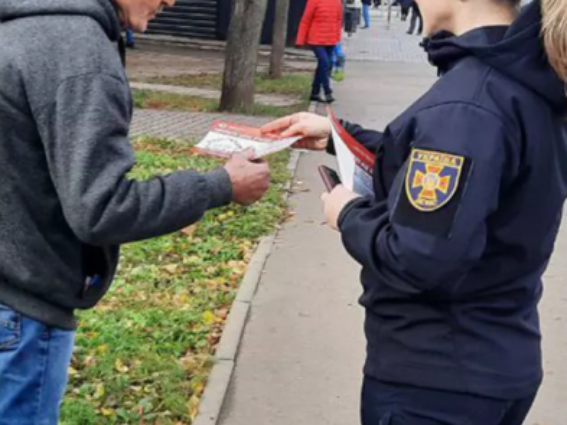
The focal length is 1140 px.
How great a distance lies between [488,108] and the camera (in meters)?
2.59

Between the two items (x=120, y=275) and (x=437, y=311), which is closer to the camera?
(x=437, y=311)

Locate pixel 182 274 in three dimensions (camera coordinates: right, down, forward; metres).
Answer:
(-0.73, 0.45, 8.25)

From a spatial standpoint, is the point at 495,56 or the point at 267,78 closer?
the point at 495,56

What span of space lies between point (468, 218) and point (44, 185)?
1133 millimetres

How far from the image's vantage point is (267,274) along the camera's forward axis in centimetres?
840

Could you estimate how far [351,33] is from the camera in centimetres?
4576

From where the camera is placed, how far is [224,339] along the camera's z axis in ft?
22.2

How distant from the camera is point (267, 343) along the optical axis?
6.82 meters

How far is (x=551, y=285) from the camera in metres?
8.55

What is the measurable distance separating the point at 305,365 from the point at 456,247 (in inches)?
158

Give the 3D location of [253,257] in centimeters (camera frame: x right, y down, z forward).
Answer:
(-23, 34, 879)

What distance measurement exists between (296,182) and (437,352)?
31.8 ft

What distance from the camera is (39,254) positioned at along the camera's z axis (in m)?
3.04

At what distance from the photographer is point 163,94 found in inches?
763

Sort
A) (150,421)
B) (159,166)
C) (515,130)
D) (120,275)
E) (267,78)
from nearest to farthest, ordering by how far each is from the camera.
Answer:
(515,130) → (150,421) → (120,275) → (159,166) → (267,78)

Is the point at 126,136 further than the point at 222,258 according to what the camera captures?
No

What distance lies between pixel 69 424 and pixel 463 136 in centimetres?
320

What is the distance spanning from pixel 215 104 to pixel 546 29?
15.7 metres

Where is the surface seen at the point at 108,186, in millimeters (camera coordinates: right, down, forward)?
(-437, -65, 2833)

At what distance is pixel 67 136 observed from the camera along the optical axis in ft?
9.24

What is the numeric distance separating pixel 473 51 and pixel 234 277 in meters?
5.70

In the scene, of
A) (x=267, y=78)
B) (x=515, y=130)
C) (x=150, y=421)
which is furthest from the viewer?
(x=267, y=78)
